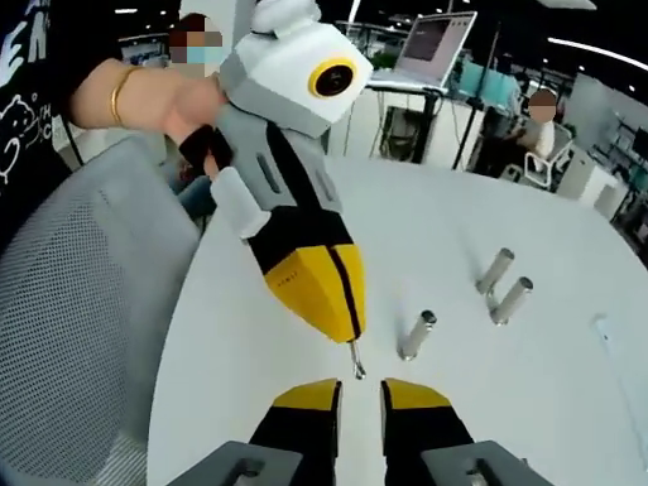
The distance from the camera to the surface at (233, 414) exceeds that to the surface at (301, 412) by 94 millimetres.
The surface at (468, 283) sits 296 millimetres from the camera.
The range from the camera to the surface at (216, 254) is 310 millimetres.
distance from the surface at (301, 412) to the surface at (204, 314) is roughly 200 millimetres
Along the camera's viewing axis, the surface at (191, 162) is 169 millimetres out.
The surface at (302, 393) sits 93 millimetres from the camera.
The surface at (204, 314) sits 244 millimetres from the camera.
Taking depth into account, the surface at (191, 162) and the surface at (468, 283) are 319 millimetres apart.
